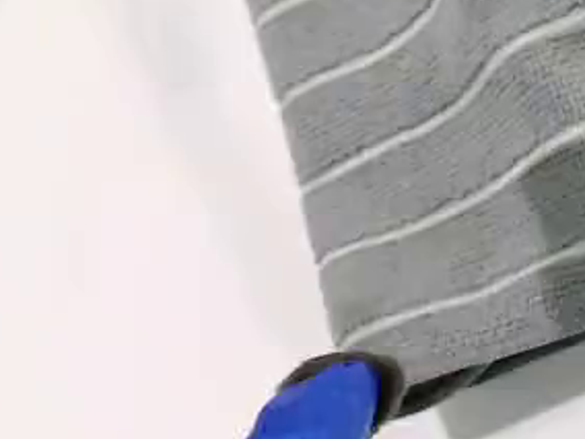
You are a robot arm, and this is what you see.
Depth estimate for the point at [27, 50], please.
~43.6 centimetres.
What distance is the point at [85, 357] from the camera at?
~40.4 centimetres.
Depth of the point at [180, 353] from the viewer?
~34.2 centimetres.
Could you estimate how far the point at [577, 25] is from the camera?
~18.1 centimetres.
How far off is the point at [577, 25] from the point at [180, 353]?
~20.6 centimetres.
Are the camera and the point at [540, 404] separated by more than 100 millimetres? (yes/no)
Yes.
